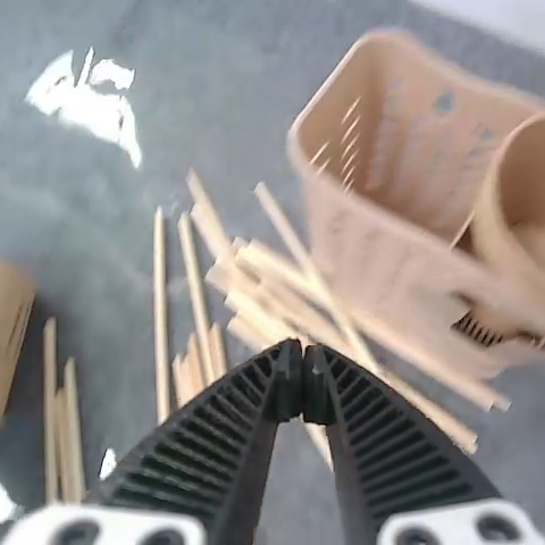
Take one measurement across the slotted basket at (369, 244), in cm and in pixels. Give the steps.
Actual span ≈ 15.8 cm
Opposite edges: (351, 48), (536, 358)
Apparent span = √((536 − 351)² + (358 − 48)²) = 361 px
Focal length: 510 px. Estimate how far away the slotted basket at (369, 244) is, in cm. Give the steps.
Depth = focal length × actual span ÷ apparent span = 510 × 15.8 ÷ 361 = 22.3 cm
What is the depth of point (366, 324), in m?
0.333
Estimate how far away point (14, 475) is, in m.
0.305
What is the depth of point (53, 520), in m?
0.072
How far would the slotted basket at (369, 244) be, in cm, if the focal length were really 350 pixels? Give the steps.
Depth = focal length × actual span ÷ apparent span = 350 × 15.8 ÷ 361 = 15.3 cm
